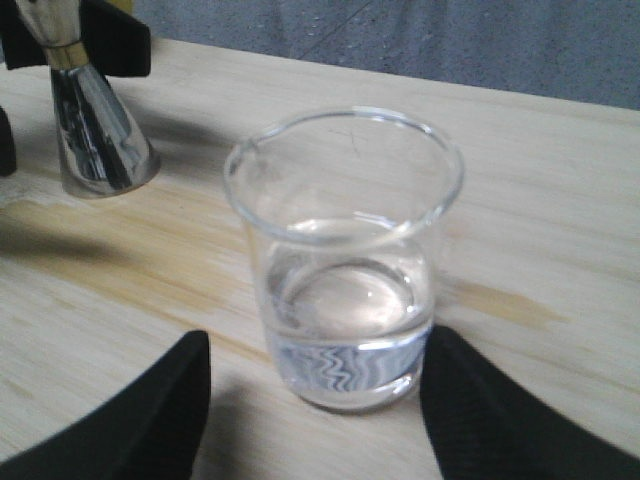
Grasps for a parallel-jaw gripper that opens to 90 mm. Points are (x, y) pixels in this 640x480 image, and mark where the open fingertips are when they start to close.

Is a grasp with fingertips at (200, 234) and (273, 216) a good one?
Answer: Yes

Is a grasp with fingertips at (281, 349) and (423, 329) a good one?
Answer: No

